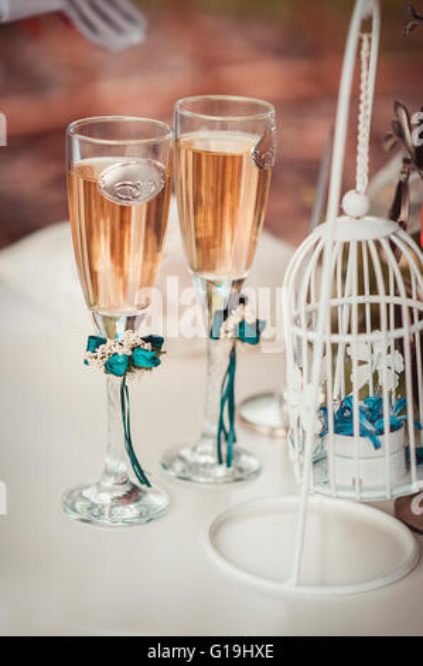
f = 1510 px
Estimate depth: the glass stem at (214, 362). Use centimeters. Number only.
89.3

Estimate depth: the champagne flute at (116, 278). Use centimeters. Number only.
79.5

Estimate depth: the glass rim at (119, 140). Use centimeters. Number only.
78.1

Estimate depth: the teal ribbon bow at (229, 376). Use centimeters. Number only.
88.2

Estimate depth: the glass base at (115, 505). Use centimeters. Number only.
82.7

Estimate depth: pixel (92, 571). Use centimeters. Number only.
76.2

